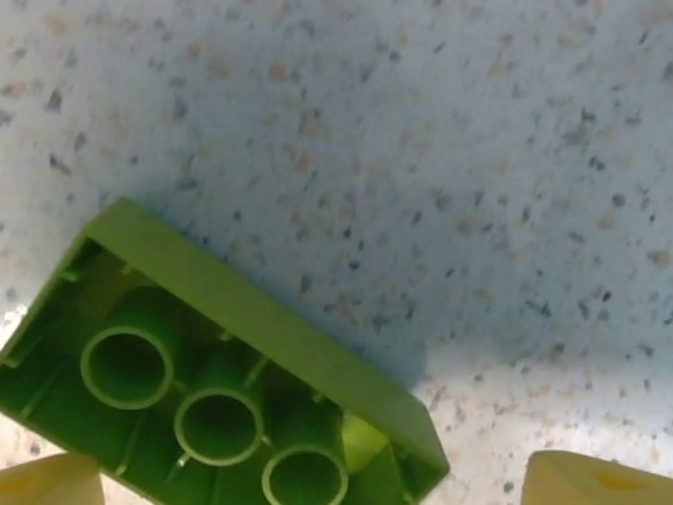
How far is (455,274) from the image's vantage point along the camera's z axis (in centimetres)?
11.0

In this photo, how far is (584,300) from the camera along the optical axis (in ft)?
0.372

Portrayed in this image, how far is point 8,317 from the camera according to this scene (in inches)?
4.16

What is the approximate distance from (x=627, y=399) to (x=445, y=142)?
61 millimetres

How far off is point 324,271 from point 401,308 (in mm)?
15

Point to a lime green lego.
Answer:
(211,397)

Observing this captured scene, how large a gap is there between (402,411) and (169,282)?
45mm

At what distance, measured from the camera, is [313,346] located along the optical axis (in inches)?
4.00

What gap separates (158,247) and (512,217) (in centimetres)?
5.9

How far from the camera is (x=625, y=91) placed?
0.339 ft

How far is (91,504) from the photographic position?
0.088 metres

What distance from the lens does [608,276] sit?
11.2 centimetres

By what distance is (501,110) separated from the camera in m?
0.102

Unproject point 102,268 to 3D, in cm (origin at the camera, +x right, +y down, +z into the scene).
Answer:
(-3.8, 0.3, 9.9)

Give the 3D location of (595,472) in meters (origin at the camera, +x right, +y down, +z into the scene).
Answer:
(0.033, 0.029, 0.082)
